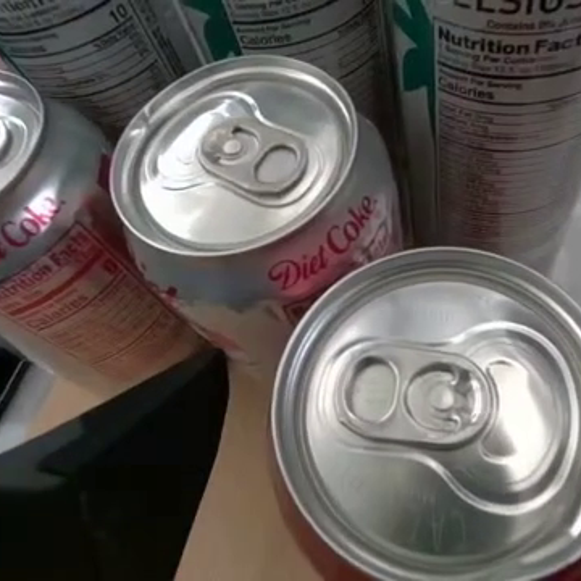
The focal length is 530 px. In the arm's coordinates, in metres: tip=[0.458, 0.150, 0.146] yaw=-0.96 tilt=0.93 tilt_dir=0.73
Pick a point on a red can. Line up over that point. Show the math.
Red can: pixel (452, 423)
Spot straight below the gripper: (410, 379)
Error right in the image ≈ 0.007 m
Error up in the image ≈ -0.016 m
Image right, in the arm's axes = (cos(yaw), sin(yaw)) = (cos(-0.96), sin(-0.96)) = (0.574, -0.819)
Image up, in the arm's axes = (-sin(yaw), cos(yaw)) = (0.819, 0.574)
Move = error right × image right + error up × image up = 0.007 × (0.574, -0.819) + (-0.016) × (0.819, 0.574) = (-0.009, -0.015) m
Target = tip + move = (0.458, 0.150) + (-0.009, -0.015) = (0.449, 0.135) m
Distance to move = √((-0.009)² + (-0.015)²) = 0.017 m
Lined up to begin with (within 0.02 m)? 0.017 < 0.02, so yes
